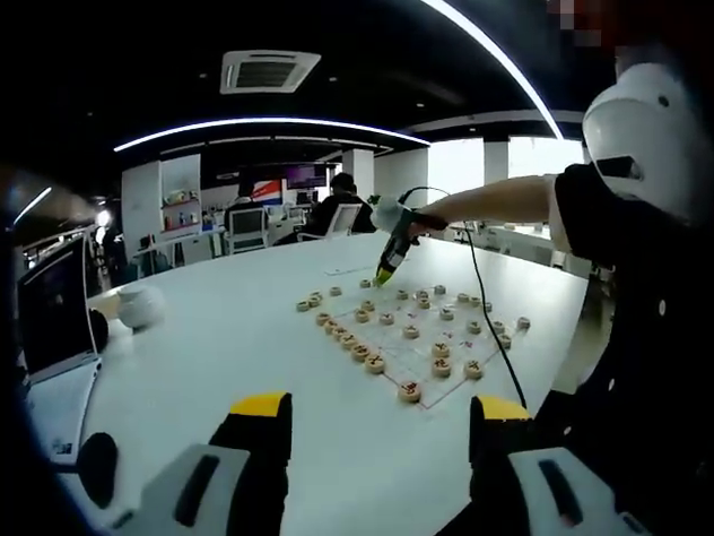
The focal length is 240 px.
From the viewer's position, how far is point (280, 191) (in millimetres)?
6002

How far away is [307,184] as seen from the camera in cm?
321.4

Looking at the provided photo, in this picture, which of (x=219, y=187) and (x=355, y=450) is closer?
(x=355, y=450)

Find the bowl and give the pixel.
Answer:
[139, 304]

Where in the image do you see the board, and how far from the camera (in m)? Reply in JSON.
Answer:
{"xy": [414, 347], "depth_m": 0.324}

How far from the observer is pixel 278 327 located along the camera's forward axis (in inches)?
15.48

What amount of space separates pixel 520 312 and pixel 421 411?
0.33 meters

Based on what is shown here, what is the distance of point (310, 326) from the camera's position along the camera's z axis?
39.4cm

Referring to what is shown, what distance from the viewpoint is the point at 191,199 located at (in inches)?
119.03

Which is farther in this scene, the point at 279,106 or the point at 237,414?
the point at 279,106

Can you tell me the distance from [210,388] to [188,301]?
1.269 ft

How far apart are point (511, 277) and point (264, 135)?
17.038 feet

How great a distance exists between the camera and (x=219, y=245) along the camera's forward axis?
3.27 m

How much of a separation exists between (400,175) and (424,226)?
597.5cm

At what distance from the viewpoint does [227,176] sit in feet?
17.06

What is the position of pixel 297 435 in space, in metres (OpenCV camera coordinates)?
(-0.061, 0.160, 0.184)

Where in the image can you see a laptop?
[50,323]

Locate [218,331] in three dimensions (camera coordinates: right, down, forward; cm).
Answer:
(-25.8, 11.1, 37.5)

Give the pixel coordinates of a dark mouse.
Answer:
[96,472]

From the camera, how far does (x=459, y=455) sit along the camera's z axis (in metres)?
0.15

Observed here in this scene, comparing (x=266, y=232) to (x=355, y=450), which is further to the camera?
(x=266, y=232)
